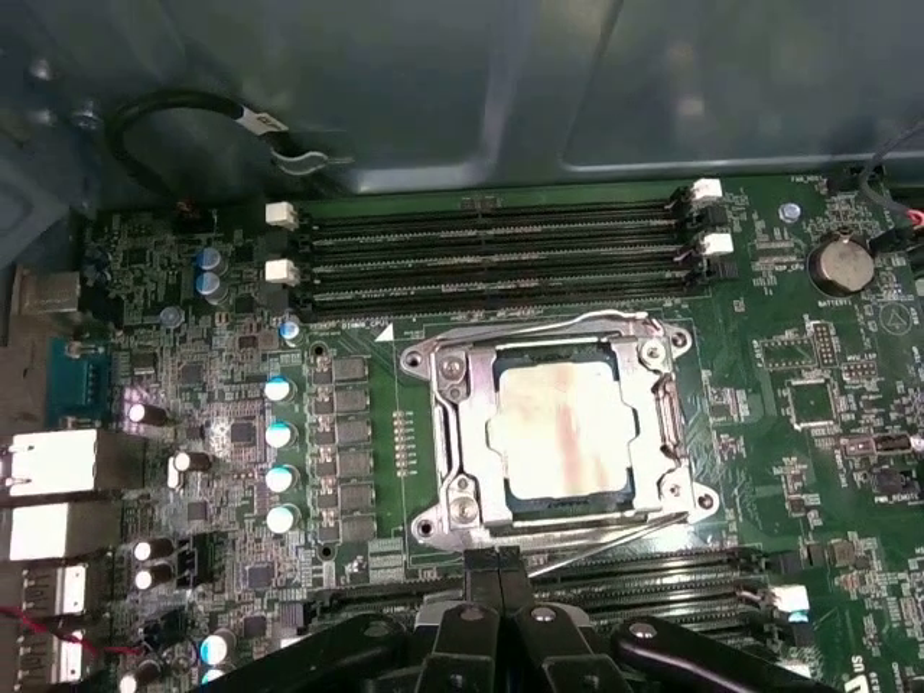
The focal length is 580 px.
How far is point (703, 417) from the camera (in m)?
0.198
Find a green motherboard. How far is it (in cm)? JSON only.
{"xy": [794, 374], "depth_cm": 20.3}
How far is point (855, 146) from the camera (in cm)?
20.8
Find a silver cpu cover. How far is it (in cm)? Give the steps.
Position in the image: (556, 415)
Endpoints: (435, 447), (680, 417)
Size in pixels = √((680 − 435)² + (447 − 417)²) = 247 px
Actual size ≈ 8.3 cm
Depth = focal length × actual size ÷ size in pixels = 580 × 8.3 ÷ 247 = 19.5 cm
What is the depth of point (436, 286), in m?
0.203
